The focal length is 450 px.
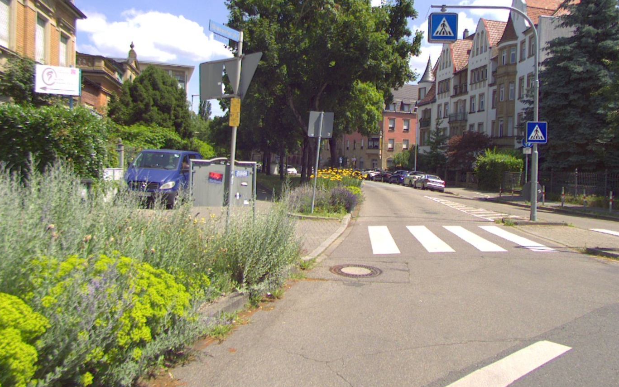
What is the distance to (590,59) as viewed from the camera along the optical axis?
80.7 ft

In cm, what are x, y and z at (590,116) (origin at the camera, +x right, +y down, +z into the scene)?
(1559, -413, 2500)

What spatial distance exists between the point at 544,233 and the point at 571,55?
19729 millimetres

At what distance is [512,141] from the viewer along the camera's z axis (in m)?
43.1

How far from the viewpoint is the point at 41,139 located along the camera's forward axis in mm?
11931

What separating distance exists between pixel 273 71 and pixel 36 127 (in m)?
11.3

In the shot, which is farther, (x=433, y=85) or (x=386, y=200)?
(x=433, y=85)

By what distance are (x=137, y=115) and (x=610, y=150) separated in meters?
26.3

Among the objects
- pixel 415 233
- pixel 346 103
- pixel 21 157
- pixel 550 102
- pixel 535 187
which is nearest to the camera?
pixel 415 233

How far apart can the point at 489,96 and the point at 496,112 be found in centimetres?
219

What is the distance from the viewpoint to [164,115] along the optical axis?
25.7 meters

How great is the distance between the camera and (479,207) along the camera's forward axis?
18.5 metres

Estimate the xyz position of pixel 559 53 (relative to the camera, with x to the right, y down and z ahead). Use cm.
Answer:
(1459, -787, 2602)

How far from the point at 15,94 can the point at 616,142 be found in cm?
2840

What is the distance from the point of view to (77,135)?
39.8 ft

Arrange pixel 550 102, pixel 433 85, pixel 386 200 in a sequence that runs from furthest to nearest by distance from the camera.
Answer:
pixel 433 85 > pixel 550 102 > pixel 386 200

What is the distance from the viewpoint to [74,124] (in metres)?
12.1

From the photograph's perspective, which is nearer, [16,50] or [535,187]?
[16,50]

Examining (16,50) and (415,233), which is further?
(16,50)

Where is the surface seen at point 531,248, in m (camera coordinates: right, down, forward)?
(4.11, 0.98, 8.48)

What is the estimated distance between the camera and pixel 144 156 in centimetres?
1587

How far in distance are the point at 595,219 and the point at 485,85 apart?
4096cm

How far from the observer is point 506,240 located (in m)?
9.47
